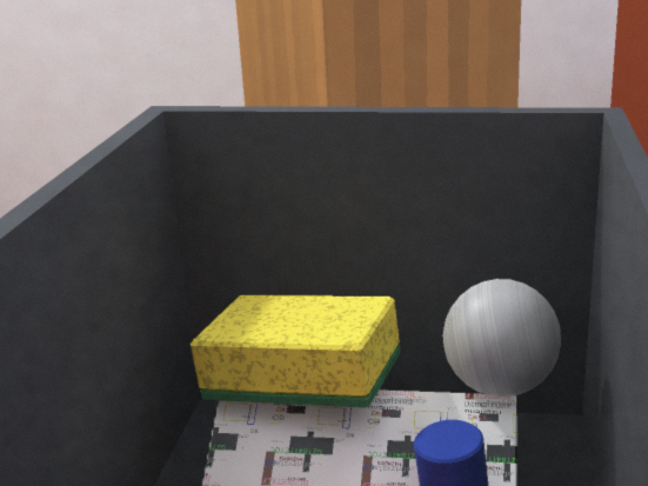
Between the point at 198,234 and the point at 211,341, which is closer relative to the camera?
the point at 211,341

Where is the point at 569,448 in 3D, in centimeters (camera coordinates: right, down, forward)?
(16.2, 13.6, 57.9)

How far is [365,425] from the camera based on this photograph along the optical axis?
0.502 meters

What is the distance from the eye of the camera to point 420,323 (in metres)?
0.605

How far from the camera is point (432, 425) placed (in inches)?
18.34

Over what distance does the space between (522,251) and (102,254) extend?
26.0 centimetres

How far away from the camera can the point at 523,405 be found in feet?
2.025

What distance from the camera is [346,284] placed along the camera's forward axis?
603 mm

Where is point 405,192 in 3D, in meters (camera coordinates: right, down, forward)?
(0.052, -0.032, 0.569)

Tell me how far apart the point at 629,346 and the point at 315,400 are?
169 millimetres

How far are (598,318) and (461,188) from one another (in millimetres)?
117

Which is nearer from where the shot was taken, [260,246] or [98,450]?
[98,450]

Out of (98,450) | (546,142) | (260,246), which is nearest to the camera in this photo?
(98,450)

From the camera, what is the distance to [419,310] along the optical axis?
0.601 metres

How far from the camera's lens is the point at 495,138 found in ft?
1.786

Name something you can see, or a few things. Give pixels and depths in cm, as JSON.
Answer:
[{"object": "sponge", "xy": [298, 350], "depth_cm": 47.9}, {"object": "cylinder", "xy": [452, 465], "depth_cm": 43.7}, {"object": "ball", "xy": [501, 338], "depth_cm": 47.2}]

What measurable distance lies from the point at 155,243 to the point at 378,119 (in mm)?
159

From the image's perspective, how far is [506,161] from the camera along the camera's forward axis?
0.549 metres
